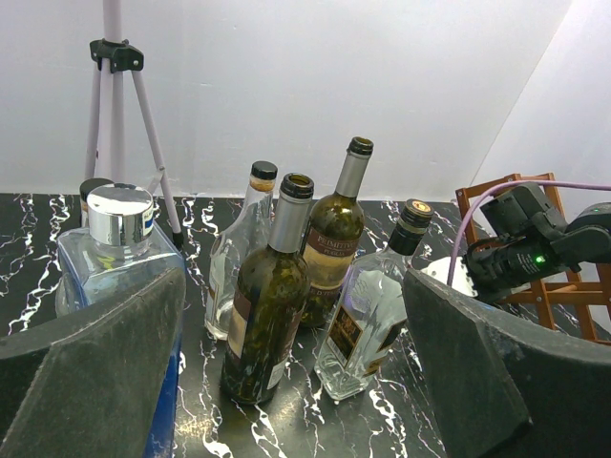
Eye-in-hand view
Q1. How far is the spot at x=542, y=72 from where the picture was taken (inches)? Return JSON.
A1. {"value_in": 35.0}

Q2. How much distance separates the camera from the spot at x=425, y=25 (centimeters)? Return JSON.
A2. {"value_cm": 76.0}

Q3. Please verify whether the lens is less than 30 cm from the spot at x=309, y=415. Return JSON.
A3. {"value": false}

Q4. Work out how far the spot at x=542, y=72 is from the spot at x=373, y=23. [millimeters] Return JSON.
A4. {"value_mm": 472}

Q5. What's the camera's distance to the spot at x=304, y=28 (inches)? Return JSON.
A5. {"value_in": 27.1}

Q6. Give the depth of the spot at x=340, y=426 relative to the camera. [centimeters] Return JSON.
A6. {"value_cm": 45.5}

